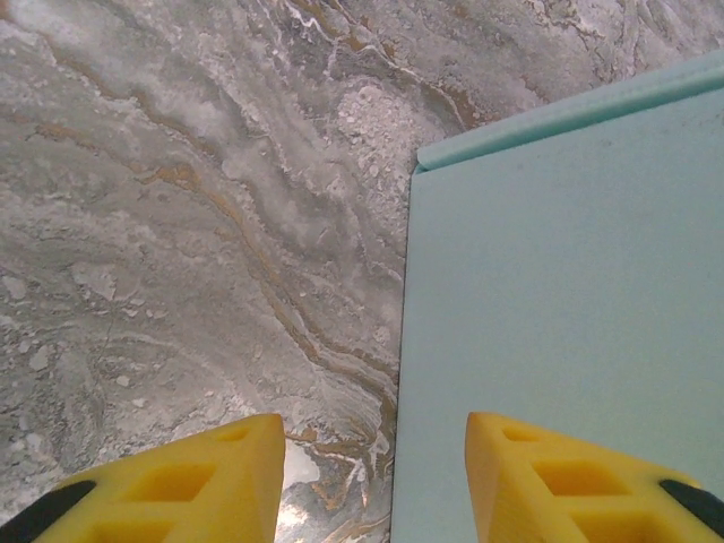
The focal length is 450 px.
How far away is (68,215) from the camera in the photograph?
0.344 feet

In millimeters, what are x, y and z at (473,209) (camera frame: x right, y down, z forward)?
(34, -20, 143)

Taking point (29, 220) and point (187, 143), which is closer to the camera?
point (29, 220)

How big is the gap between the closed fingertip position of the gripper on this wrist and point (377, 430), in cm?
6.5

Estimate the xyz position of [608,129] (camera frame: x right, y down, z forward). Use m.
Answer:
(0.062, -0.037, 0.113)

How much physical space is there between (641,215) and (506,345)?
0.050 m

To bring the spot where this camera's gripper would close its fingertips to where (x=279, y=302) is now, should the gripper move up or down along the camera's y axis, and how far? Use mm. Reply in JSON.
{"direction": "up", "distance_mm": 26}

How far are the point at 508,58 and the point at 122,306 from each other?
0.628 feet

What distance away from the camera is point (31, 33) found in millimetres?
102

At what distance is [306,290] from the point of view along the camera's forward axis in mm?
141

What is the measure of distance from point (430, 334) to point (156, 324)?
0.281 feet

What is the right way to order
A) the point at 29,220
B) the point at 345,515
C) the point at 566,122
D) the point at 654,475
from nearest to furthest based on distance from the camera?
the point at 654,475 < the point at 29,220 < the point at 566,122 < the point at 345,515

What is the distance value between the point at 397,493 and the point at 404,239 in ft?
0.299

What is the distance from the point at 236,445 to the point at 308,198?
0.280ft

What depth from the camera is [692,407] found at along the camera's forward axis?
95mm

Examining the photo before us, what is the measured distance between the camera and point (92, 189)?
0.108m

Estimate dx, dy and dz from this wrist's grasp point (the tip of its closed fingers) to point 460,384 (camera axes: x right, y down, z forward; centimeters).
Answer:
(2.9, 0.1, 4.9)

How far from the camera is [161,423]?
0.115 metres

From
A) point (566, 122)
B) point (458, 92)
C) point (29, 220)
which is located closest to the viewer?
point (29, 220)

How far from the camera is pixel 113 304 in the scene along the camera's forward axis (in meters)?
0.110

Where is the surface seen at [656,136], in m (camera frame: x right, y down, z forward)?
(0.070, -0.033, 0.106)

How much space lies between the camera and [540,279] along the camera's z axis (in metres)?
0.125

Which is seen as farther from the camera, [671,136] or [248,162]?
[248,162]

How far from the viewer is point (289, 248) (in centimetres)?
13.8

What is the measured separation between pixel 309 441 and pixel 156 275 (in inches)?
2.70

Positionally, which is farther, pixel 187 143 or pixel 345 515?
pixel 345 515

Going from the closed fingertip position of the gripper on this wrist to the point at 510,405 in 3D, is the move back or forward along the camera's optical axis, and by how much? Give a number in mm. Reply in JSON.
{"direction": "forward", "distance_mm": 35}
